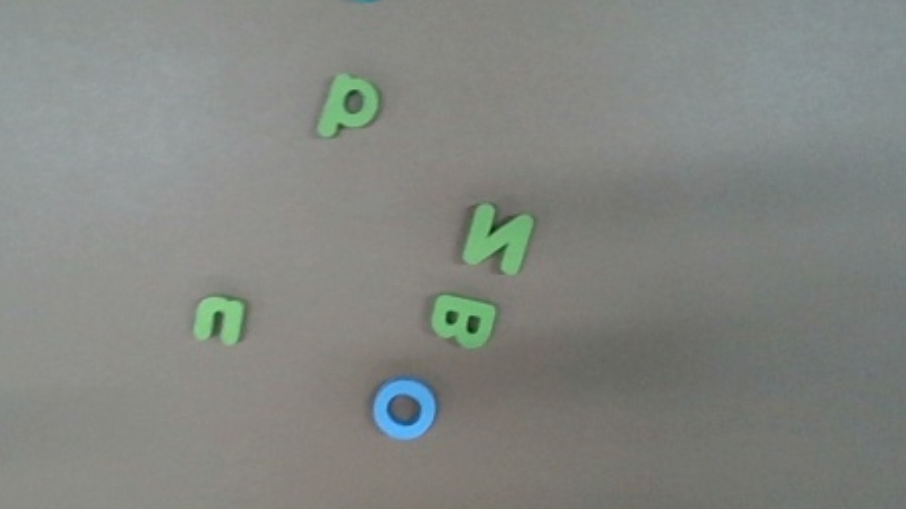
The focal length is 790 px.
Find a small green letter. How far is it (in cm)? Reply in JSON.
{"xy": [338, 117], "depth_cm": 39.4}
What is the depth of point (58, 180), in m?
0.404
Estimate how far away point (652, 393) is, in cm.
42.6
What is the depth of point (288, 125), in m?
0.400
